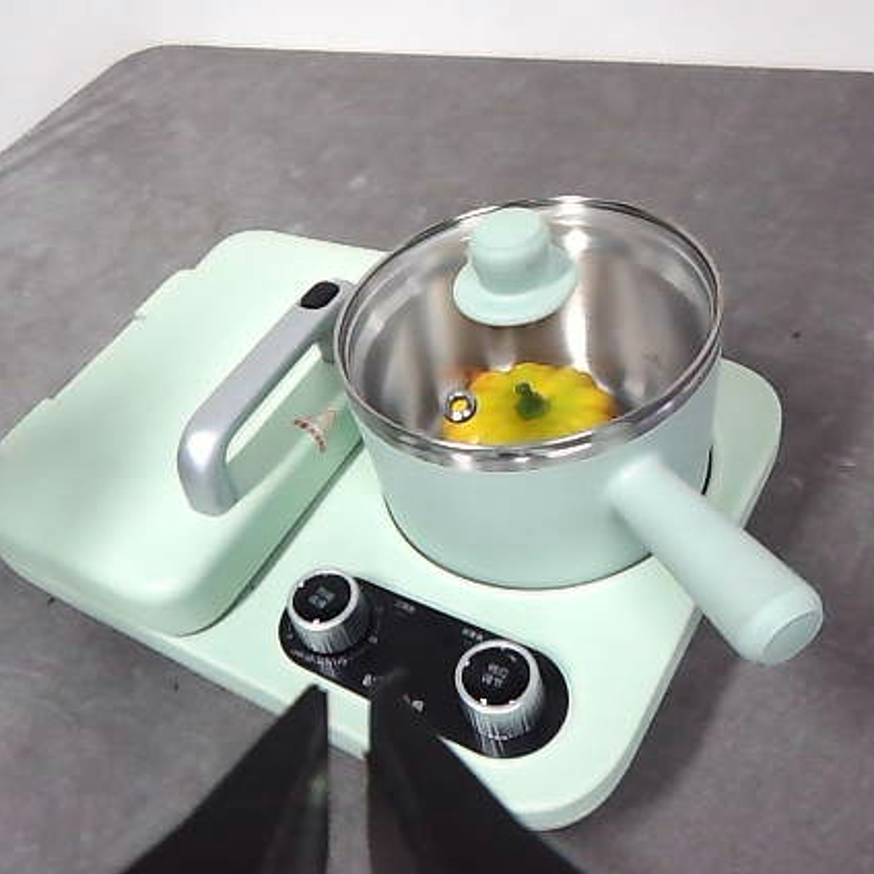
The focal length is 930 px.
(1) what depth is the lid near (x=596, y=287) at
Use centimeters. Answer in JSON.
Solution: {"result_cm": 40.3}
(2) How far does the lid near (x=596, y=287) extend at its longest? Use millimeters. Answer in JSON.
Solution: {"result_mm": 154}
